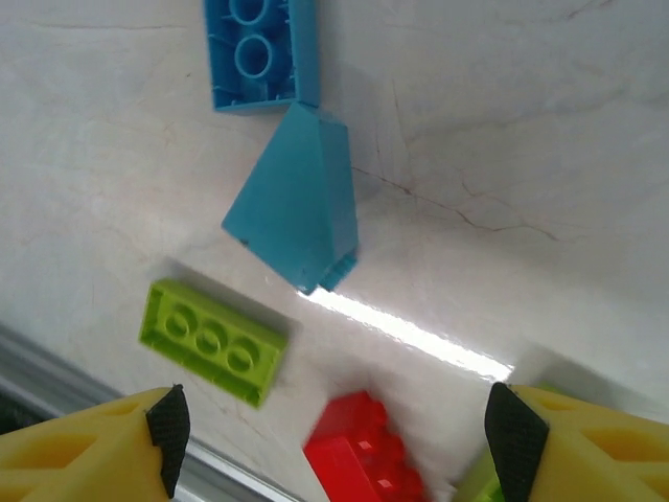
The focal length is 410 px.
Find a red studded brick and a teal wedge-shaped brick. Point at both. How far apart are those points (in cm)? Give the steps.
Red studded brick: at (361, 455), depth ≈ 14.2 cm
Teal wedge-shaped brick: at (298, 209), depth ≈ 12.6 cm
Offset in the image plane ≈ 8.6 cm
Depth offset = 14.2 − 12.6 = 1.6 cm
Total distance = √(offset in the image plane² + depth offset²) = √(8.6² + 1.6²) = 8.7 cm
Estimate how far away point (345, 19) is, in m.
0.140
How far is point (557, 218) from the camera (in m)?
0.134
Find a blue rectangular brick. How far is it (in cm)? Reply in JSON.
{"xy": [257, 53], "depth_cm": 13.5}
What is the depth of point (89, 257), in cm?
19.9
